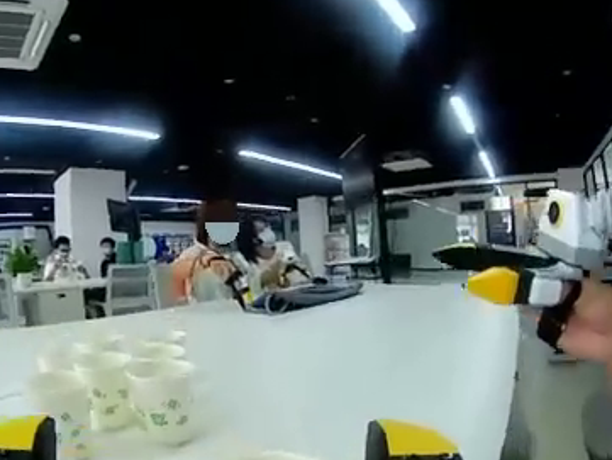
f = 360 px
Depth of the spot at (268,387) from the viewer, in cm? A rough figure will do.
49 centimetres, roughly.

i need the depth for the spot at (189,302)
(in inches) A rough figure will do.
I'd estimate 56 inches.

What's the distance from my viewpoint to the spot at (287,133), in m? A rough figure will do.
It's roughly 4.86 metres from the lens.

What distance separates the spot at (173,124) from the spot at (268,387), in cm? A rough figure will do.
422 centimetres or so.

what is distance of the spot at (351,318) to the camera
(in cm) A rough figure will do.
The camera is 101 centimetres from the spot at (351,318).

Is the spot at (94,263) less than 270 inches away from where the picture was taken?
Yep.

